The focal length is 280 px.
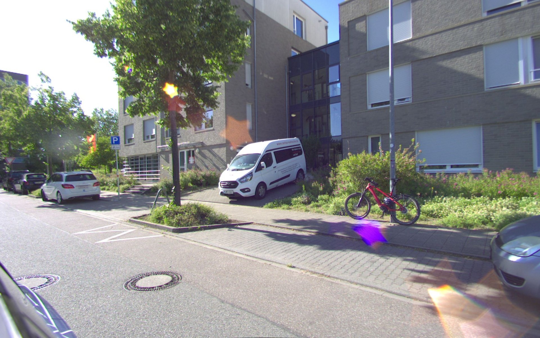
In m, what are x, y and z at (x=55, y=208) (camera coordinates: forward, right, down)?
(12.34, -9.24, 1.74)

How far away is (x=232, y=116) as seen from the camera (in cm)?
1835

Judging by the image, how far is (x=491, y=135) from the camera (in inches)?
429

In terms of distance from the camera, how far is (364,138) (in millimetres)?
14154

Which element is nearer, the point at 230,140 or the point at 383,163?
the point at 383,163

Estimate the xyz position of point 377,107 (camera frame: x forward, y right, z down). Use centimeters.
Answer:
(1392, 553, -293)

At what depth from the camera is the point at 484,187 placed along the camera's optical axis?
901cm

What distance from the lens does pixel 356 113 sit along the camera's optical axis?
46.9 feet

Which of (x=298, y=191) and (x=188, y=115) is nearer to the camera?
(x=188, y=115)

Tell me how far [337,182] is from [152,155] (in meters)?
18.9

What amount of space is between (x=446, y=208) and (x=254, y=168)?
682cm

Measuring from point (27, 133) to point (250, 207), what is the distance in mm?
14592

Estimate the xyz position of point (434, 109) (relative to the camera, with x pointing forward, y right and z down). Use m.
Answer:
(12.10, 7.25, -2.43)

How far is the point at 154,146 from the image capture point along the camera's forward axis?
23626 millimetres

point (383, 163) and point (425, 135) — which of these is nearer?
point (383, 163)

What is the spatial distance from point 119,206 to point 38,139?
830 cm

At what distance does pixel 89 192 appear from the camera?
1419 cm

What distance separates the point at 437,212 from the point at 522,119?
602cm

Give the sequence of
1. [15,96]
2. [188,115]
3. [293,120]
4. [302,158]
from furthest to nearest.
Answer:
[293,120] > [15,96] > [302,158] > [188,115]

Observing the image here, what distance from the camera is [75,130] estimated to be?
17.4 meters

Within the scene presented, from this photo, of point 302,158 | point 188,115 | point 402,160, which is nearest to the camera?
point 188,115

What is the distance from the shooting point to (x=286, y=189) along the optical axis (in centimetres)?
1328

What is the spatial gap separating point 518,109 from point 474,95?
1508 mm
